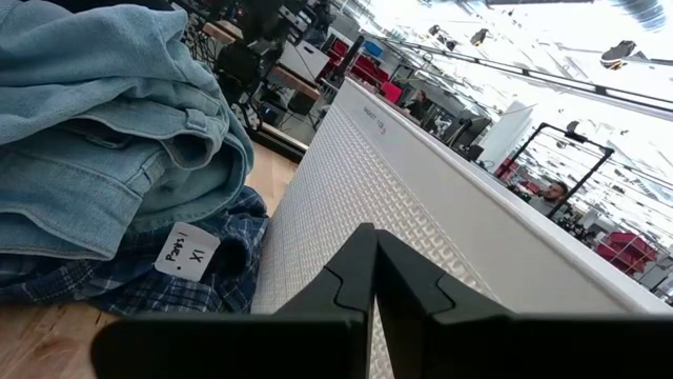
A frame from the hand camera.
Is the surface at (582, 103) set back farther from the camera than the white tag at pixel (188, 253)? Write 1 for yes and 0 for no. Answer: 1
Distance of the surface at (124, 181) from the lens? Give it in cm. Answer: 19.9cm
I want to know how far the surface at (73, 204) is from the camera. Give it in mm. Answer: 187mm
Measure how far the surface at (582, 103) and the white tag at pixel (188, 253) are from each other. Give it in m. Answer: 4.886m
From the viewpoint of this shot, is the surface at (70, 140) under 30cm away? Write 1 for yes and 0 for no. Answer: 1
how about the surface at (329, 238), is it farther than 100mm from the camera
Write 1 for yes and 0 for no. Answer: 1
